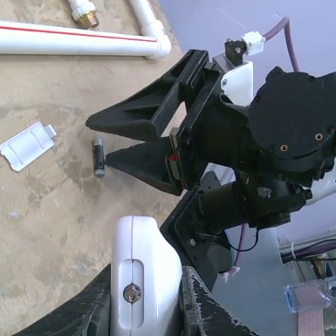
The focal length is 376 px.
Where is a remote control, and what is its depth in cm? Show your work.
Pixel: (146, 299)
Endpoints: (111, 299), (178, 300)
Span in pixels = √((178 - 111)² + (300 - 299)²) = 67 px
Real span ≈ 2.1 cm
Distance from the camera = focal length × real span / span in pixels = 376 × 2.1 / 67 = 11.8 cm
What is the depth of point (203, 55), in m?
0.345
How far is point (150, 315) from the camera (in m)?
0.112
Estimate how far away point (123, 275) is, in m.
0.117
